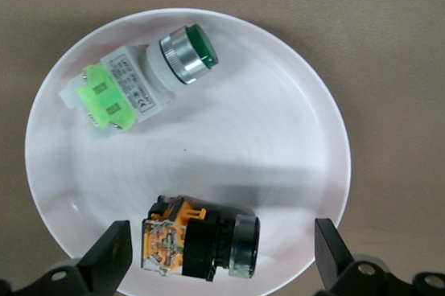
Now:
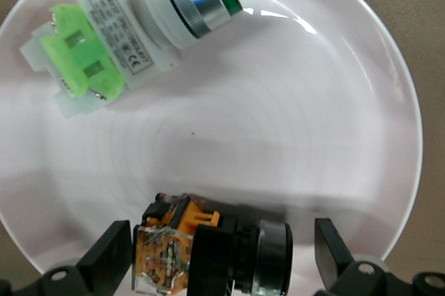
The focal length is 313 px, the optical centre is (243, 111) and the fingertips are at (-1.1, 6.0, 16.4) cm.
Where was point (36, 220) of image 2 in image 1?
[66, 217]
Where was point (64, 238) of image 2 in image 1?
[87, 231]
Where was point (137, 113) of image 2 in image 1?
[143, 135]
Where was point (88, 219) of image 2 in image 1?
[104, 215]
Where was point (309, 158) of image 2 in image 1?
[272, 164]
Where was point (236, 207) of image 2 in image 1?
[219, 203]
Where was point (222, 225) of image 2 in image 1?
[208, 218]
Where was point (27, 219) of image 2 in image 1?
[60, 217]
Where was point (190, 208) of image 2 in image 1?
[184, 206]
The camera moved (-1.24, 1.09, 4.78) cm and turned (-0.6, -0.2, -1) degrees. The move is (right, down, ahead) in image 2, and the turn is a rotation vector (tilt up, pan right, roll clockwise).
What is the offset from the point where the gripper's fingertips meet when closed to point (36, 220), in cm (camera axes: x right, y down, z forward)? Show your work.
In image 1: (66, 217)
Lens distortion: small
Without the rotation = (66, 217) rotated by (0.6, 0.2, 1) degrees = (66, 210)
Disparity in x = 66 − 36 = 30 px
Pixels from centre = 66 − 243 = -177 px
Depth = (focal length × move right − pixels from centre × move ahead) ÷ disparity = (313 × (-1.24) − (-177) × 4.78) ÷ 30 = (-388.12 − (-846.06)) ÷ 30 = 457.94 ÷ 30 = 15.3 cm
Right of the camera ≈ -10.3 cm
Down from the camera ≈ 5.4 cm
Offset = (right, down, depth) − fingertips = (-10.3, 5.4, 15.3) − (-1.1, 6.0, 16.4) = (-9.2, -0.6, -1.1) cm
Would the fingertips close on that exact spot? no
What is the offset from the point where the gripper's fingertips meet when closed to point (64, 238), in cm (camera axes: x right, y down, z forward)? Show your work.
In image 1: (87, 231)
Lens distortion: small
Without the rotation = (87, 231) rotated by (0.6, 0.2, 1) degrees = (87, 224)
Disparity in x = 87 − 64 = 23 px
Pixels from centre = 87 − 243 = -156 px
Depth = (focal length × move right − pixels from centre × move ahead) ÷ disparity = (313 × (-1.24) − (-156) × 4.78) ÷ 23 = (-388.12 − (-745.68)) ÷ 23 = 357.56 ÷ 23 = 15.5 cm
Right of the camera = (x − centre x) × depth ÷ focal length = (64 − 243) × 15.5 ÷ 313 = -8.9 cm
Down from the camera = (y − centre y) × depth ÷ focal length = (238 − 111) × 15.5 ÷ 313 = 6.3 cm
Offset = (right, down, depth) − fingertips = (-8.9, 6.3, 15.5) − (-1.1, 6.0, 16.4) = (-7.8, 0.3, -0.9) cm
Would the fingertips close on that exact spot? no
